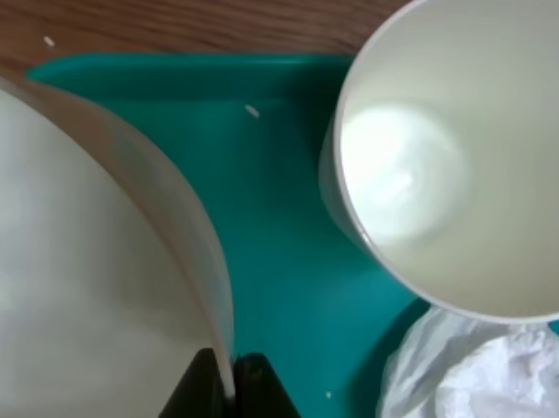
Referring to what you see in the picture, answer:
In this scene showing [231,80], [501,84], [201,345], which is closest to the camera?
[201,345]

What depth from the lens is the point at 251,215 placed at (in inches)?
7.94

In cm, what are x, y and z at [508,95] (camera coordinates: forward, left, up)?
(16.6, -6.8, 3.4)

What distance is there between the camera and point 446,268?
0.175 m

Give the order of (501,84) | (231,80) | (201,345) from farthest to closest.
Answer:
(231,80) → (501,84) → (201,345)

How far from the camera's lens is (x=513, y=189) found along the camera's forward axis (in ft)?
0.592

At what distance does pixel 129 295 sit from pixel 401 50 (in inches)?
3.77

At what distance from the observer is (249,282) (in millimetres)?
201

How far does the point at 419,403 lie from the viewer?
0.178 metres

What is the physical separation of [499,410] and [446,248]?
0.171 ft

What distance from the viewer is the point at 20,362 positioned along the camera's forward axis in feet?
0.400

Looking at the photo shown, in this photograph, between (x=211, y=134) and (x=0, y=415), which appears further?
(x=211, y=134)

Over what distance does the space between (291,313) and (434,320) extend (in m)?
0.050

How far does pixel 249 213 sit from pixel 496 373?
0.317ft

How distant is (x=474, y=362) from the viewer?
17.9 centimetres

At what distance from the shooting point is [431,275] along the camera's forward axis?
169 mm

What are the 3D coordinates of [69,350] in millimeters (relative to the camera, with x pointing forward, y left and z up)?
(122, 48, -33)

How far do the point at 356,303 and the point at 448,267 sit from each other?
0.139ft

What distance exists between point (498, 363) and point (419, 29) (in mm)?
109

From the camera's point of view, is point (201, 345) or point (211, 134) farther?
point (211, 134)

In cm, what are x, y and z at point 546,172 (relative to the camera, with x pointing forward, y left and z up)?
(16.4, -7.7, 1.1)

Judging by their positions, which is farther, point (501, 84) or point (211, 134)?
point (211, 134)

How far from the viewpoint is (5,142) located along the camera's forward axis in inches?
4.58
